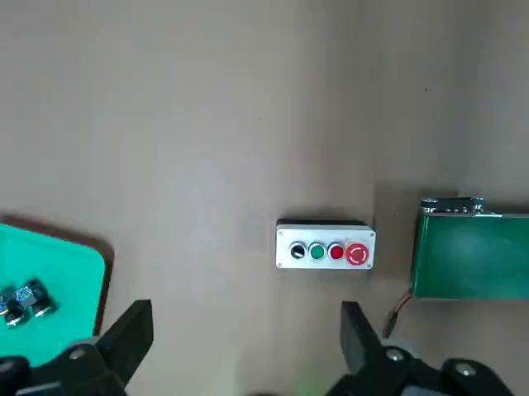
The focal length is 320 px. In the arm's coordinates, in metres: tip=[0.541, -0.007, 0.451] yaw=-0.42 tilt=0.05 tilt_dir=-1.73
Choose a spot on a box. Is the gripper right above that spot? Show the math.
Box: at (325, 245)
Going straight down, the gripper lands at: (262, 188)
Gap right in the picture ≈ 0.108 m
Gap up in the picture ≈ -0.093 m
Picture right, in the arm's axes = (cos(yaw), sin(yaw)) = (cos(-0.42), sin(-0.42)) = (0.913, -0.408)
Picture up, in the arm's axes = (-sin(yaw), cos(yaw)) = (0.408, 0.913)
Move = gap right × picture right + gap up × picture up = 0.108 × (0.913, -0.408) + (-0.093) × (0.408, 0.913) = (0.061, -0.129) m
New position = tip + move = (0.541, -0.007) + (0.061, -0.129) = (0.602, -0.136) m
Length of the move = √(0.061² + (-0.129)²) = 0.143 m
Lined up (within 0.02 m)? 0.143 ≥ 0.02, so no
